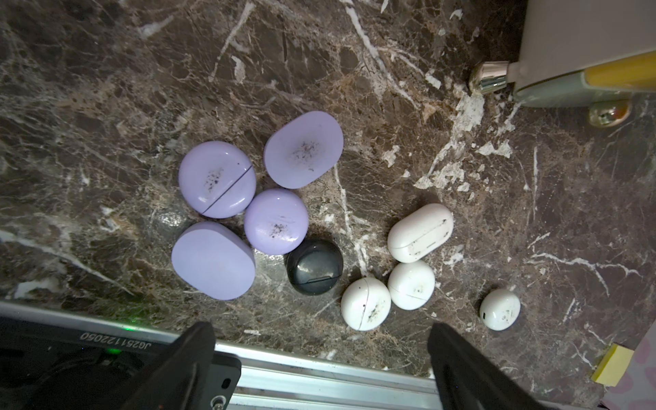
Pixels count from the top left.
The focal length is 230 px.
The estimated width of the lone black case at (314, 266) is 4.7cm.
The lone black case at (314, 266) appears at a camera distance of 18.7cm.
